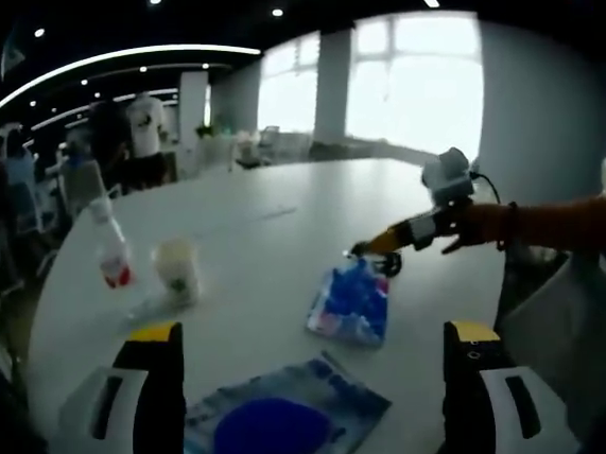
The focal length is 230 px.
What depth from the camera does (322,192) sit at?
0.813 m

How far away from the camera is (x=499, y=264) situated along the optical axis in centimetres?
39.5

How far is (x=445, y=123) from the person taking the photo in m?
1.758

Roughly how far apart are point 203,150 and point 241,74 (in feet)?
12.300

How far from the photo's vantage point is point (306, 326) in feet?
0.895

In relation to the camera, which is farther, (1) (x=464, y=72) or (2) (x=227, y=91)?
(2) (x=227, y=91)

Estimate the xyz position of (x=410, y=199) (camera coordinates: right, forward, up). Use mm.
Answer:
(420, 813, 108)

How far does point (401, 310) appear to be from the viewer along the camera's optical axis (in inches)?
11.66

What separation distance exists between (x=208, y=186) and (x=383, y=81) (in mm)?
2398

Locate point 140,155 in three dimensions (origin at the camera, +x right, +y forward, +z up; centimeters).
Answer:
(-175.5, 187.5, 77.3)

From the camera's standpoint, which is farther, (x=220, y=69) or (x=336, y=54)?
(x=220, y=69)

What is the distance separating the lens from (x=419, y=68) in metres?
1.745

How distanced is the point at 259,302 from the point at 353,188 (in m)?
0.697

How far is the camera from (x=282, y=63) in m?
3.292

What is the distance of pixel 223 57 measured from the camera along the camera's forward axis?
3915mm

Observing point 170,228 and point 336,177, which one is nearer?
point 170,228

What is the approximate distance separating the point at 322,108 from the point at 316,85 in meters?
0.413

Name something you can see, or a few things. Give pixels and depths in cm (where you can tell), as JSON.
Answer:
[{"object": "orange sleeve", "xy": [558, 220]}, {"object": "cup", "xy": [175, 273], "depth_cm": 25.3}, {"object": "white table", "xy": [271, 225], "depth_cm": 54.6}, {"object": "bottle", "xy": [106, 251]}, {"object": "flat blue pouch", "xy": [271, 432]}, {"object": "coiled black cable", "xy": [391, 262]}]
